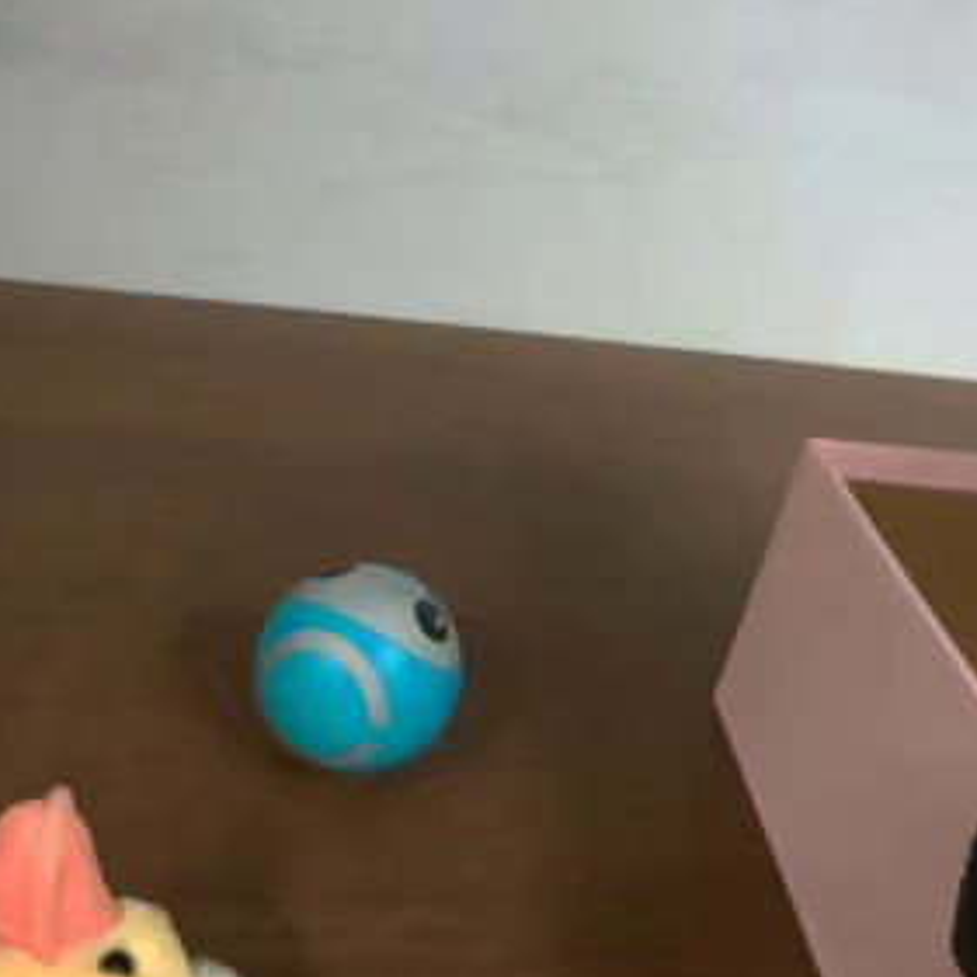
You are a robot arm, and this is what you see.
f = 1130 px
the blue-striped ball near (356, 669) breadth (meters) = 0.055
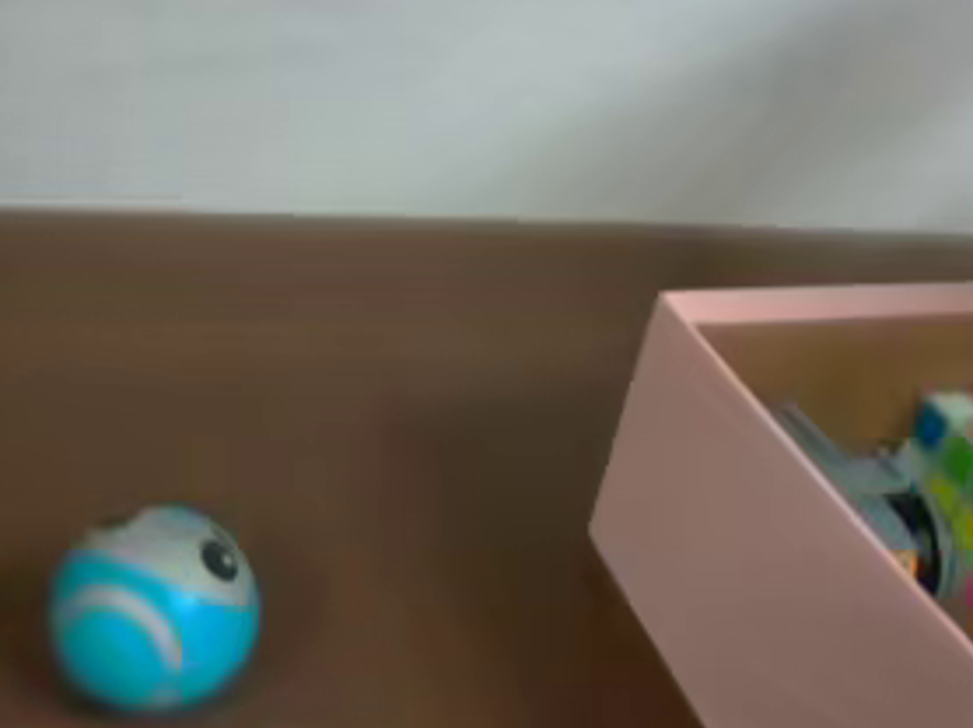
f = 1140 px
the blue ball near (152, 596) breadth (meters) = 0.057
